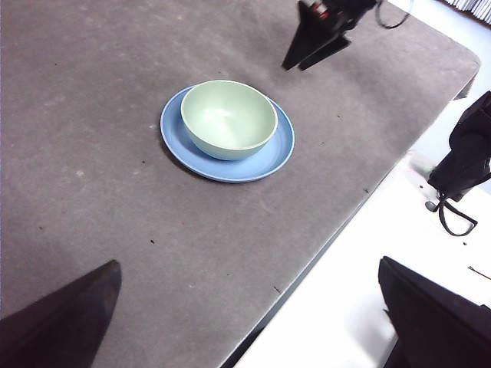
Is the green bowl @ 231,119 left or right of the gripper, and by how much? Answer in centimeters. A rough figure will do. left: 3 centimeters
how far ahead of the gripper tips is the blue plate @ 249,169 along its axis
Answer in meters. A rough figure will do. 0.37 meters
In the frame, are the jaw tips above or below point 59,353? above
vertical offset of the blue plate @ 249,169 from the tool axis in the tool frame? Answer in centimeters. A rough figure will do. down: 8 centimeters
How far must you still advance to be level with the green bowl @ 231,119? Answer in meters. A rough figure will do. 0.44 meters
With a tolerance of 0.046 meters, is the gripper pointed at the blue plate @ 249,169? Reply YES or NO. NO
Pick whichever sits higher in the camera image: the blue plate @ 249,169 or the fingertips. the blue plate @ 249,169
